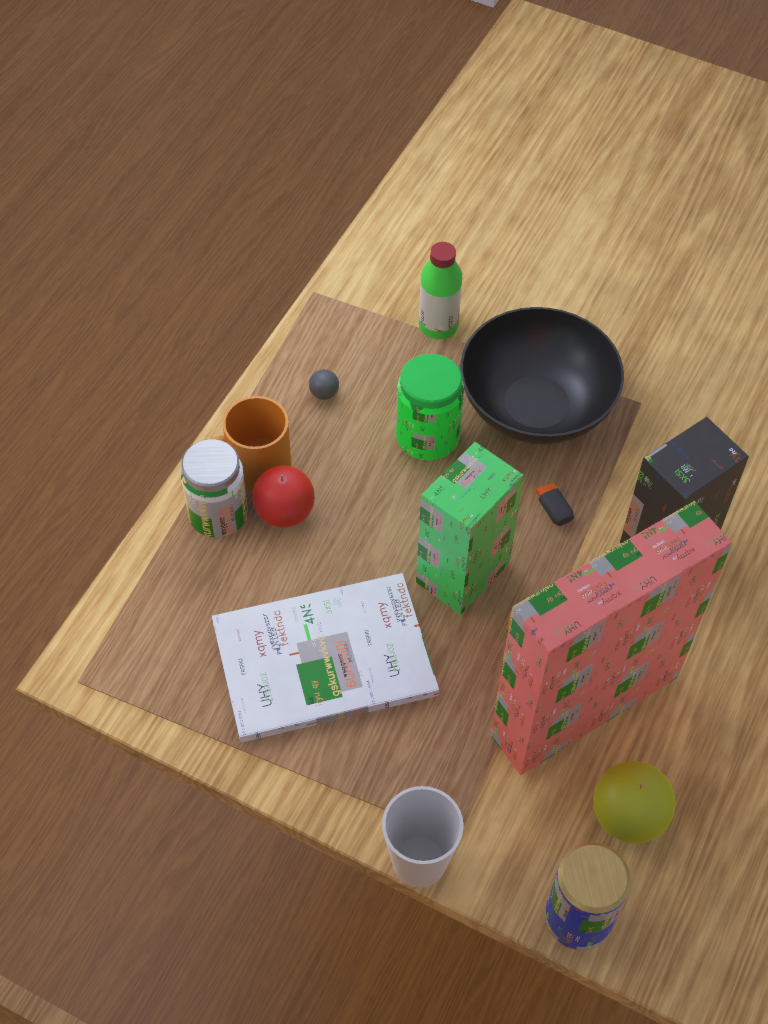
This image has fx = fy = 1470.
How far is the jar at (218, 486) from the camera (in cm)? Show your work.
Actual size ≈ 6.6 cm
Edge pixels: (184, 491), (244, 484)
Apparent size = √((244 - 184)² + (491 - 484)²) = 60 px
Distance from the camera = focal length × actual size / apparent size = 1470 × 6.6 / 60 = 161.7 cm
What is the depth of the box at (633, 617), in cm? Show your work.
Actual size ≈ 26.7 cm
Edge pixels: (495, 704), (724, 561)
Apparent size = √((724 - 495)² + (704 - 561)²) = 270 px
Distance from the camera = focal length × actual size / apparent size = 1470 × 26.7 / 270 = 145.4 cm
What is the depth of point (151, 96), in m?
3.192
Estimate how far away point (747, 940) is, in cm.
141.8
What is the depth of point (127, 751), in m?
1.537
